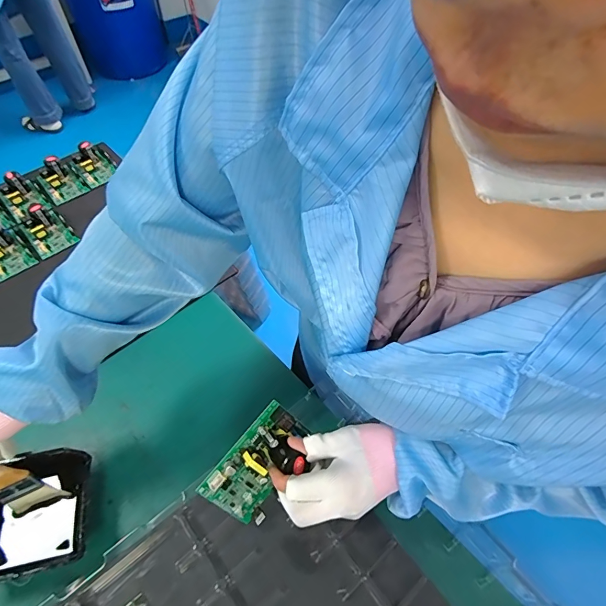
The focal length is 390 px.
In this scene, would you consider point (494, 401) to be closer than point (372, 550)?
Yes

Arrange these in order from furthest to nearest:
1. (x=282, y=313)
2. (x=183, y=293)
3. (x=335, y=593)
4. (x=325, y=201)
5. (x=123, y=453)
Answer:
(x=282, y=313), (x=123, y=453), (x=335, y=593), (x=183, y=293), (x=325, y=201)

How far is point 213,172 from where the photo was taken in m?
0.295

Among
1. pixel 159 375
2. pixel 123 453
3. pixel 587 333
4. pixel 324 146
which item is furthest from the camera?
pixel 159 375

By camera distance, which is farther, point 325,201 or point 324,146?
point 325,201

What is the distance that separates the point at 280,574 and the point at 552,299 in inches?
16.68

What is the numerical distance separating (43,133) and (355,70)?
212.8 centimetres

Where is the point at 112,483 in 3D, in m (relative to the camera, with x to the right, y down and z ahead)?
(-0.240, 0.228, 0.496)

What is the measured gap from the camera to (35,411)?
1.180 ft

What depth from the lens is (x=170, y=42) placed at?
203.5cm

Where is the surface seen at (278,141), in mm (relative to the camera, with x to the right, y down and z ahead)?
(-17, -108, 261)

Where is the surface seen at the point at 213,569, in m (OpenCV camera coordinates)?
(-0.102, 0.303, 0.446)

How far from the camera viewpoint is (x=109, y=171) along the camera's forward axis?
81.1 centimetres

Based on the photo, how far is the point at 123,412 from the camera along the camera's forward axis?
21.84 inches

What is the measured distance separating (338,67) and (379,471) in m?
0.301

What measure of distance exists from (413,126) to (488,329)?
0.110 meters

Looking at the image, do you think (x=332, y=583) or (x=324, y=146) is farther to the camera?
(x=332, y=583)

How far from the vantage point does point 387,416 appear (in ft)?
1.020

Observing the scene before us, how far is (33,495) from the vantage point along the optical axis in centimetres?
45.0

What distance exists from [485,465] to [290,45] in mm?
313

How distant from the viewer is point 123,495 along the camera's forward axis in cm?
49.0

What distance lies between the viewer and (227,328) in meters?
0.652

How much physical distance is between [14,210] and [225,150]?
0.678 meters
